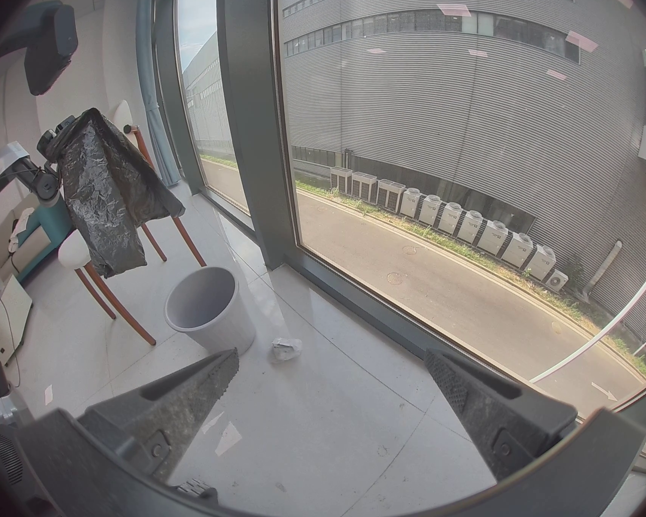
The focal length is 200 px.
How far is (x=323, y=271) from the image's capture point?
0.738 m

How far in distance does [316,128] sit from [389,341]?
669 millimetres

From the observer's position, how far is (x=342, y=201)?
0.574m

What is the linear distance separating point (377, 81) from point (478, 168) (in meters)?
0.274

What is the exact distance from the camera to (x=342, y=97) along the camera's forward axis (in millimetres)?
390

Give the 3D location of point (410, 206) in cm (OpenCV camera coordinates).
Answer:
(20.5, -12.1, 42.9)

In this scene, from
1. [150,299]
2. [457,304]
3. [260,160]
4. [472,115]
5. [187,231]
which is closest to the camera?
[472,115]

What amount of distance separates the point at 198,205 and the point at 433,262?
1.657 m

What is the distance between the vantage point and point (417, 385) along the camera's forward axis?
46.3 centimetres

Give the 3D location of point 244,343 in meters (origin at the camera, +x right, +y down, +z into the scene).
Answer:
(-0.238, 0.257, 0.547)

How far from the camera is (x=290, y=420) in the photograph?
427 millimetres

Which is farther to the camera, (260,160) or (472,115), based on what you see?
(260,160)

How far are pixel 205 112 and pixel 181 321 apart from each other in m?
1.224

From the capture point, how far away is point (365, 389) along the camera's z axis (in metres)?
0.476

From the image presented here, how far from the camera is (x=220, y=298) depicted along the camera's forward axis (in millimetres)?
613

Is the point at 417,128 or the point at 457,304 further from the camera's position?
the point at 457,304

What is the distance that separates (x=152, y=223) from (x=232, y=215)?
81.2 cm

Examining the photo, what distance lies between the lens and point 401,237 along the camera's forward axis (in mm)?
490

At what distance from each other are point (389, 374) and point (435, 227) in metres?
0.421

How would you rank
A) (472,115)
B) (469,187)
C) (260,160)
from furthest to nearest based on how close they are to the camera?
(260,160), (469,187), (472,115)

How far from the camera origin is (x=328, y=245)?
28.63 inches

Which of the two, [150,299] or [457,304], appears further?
[150,299]

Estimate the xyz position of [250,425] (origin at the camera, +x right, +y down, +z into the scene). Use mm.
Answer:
(-198, 446, 414)
